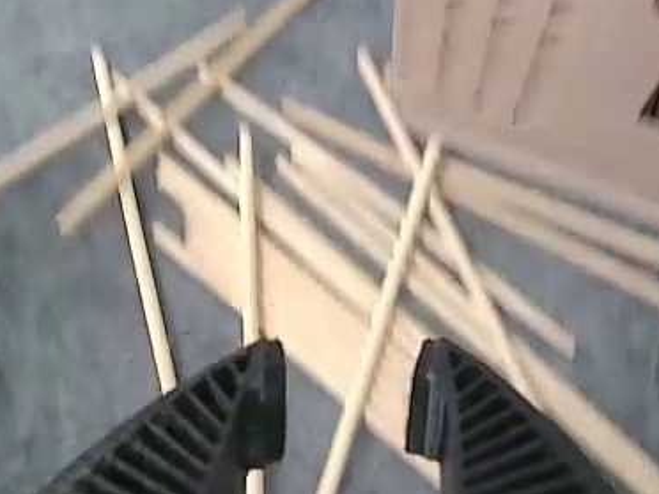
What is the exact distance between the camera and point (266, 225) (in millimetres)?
308

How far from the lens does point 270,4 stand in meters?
0.358

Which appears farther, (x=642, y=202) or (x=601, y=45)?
(x=642, y=202)

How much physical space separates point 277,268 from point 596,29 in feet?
0.460

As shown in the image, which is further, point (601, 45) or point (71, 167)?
point (71, 167)

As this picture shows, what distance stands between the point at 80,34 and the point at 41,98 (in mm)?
36

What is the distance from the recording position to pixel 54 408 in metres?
0.287

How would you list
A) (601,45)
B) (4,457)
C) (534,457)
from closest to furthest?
(534,457)
(601,45)
(4,457)

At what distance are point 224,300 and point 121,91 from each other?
10.6 centimetres

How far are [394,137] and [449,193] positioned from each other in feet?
0.108

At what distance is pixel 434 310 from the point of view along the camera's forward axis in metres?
0.292

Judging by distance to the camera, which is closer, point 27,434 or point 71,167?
point 27,434

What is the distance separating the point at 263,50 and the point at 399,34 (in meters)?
0.087

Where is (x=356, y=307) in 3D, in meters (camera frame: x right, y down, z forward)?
(0.010, 0.022, 0.294)

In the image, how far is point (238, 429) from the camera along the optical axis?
112 mm

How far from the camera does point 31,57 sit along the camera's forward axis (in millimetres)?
348

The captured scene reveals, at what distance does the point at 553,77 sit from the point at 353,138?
0.092 m

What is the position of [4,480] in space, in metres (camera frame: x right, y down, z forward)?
(-0.110, 0.079, 0.277)

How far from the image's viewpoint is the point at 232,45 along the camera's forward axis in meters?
0.348

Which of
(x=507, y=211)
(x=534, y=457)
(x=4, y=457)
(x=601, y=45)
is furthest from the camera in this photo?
(x=507, y=211)

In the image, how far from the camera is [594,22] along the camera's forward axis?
0.756 feet

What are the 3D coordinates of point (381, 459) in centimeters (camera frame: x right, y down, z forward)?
(1.8, 7.3, 27.7)

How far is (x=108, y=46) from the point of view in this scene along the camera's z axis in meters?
0.350
